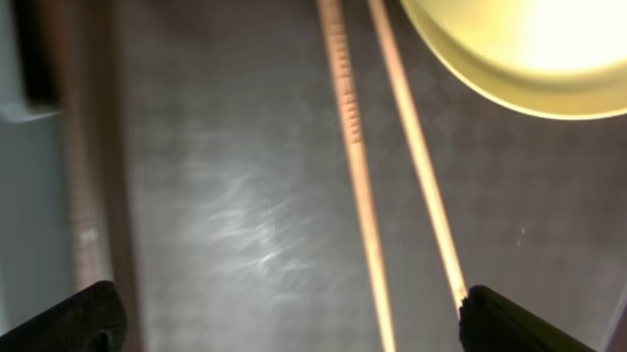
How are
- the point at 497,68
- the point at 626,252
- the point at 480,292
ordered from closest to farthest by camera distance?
the point at 480,292, the point at 497,68, the point at 626,252

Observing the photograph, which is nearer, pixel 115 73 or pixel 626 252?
pixel 115 73

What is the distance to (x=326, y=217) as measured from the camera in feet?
0.669

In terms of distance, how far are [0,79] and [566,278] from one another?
29.1cm

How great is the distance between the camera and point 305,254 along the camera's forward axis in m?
0.211

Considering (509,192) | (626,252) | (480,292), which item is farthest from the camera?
(626,252)

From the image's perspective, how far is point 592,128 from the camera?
0.204 metres

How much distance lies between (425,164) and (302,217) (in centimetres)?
6.5

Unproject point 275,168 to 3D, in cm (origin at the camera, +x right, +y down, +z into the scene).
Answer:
(-1.8, -0.4, 19.0)

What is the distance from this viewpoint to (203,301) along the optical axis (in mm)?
214

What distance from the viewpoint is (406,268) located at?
0.222 m

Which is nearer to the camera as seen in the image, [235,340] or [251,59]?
[251,59]

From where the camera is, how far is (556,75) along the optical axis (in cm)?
18.8

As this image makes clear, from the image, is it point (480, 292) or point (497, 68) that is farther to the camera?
point (497, 68)

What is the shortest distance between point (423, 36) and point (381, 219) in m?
0.090

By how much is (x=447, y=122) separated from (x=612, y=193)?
10.4cm

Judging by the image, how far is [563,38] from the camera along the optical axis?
184 millimetres

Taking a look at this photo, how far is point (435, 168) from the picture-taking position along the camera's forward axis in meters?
0.201

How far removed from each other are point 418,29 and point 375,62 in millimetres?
22

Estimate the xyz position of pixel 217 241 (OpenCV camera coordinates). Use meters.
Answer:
(-0.048, 0.032, 0.201)

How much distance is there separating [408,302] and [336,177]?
0.088 meters

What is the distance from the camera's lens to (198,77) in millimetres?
170

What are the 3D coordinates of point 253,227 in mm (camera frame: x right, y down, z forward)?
(-30, 25, 201)
